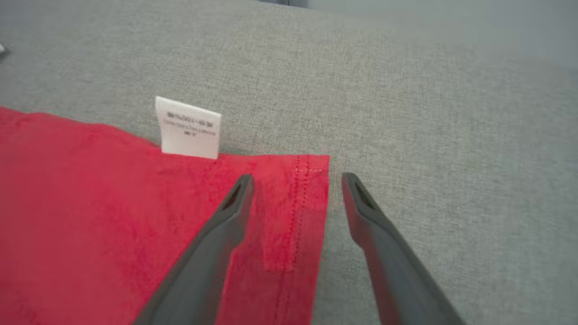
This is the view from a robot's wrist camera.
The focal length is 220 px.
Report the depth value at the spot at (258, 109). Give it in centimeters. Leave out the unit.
14.4

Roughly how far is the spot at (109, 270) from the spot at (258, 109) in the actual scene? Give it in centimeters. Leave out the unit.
12.2

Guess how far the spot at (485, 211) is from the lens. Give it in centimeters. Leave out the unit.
12.9

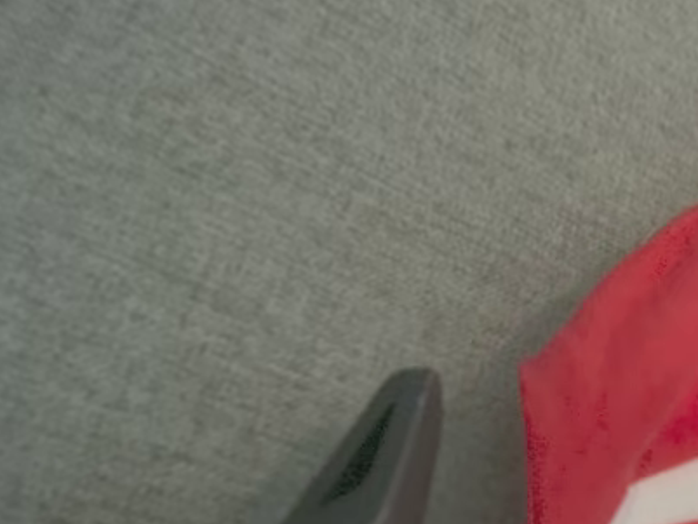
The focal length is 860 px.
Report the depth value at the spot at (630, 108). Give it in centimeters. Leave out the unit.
16.4

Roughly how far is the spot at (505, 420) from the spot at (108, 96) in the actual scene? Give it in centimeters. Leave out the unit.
7.4

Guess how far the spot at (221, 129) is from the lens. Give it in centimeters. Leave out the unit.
13.7

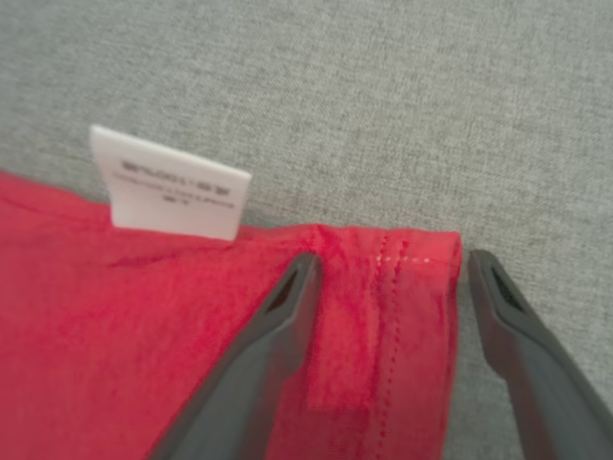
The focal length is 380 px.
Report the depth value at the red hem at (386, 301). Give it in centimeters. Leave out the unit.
9.4

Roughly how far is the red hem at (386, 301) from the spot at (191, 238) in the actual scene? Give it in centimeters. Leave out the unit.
5.4

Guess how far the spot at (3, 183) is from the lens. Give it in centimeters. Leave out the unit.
12.1

